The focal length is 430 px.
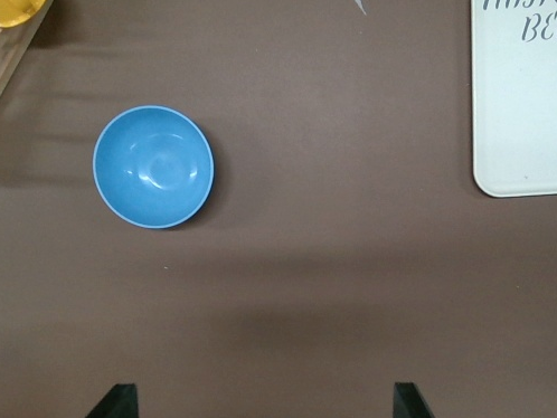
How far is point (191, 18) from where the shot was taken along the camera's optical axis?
51.8 centimetres

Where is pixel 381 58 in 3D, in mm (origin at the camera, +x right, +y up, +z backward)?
(121, 175, -509)

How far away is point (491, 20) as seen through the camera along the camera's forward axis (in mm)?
497

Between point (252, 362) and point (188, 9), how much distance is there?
1.432ft

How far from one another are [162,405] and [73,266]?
21.3 centimetres

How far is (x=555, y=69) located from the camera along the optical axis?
1.631 feet

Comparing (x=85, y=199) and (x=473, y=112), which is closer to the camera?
(x=473, y=112)

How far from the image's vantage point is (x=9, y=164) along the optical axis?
1.789 feet

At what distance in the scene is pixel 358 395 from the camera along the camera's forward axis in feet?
1.78

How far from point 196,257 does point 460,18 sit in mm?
422

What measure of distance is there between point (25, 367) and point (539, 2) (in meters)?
0.78

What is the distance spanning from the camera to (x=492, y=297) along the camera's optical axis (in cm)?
52.4

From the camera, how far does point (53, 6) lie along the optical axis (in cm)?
52.6

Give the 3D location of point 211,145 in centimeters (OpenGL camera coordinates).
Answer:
(-7.9, 7.5, -52.8)

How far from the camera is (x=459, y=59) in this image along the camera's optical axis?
50.4 centimetres

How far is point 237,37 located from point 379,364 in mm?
437

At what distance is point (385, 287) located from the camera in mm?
530

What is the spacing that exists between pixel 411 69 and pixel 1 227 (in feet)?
1.77

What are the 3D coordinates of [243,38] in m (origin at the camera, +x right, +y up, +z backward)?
(-0.041, 0.199, -0.516)
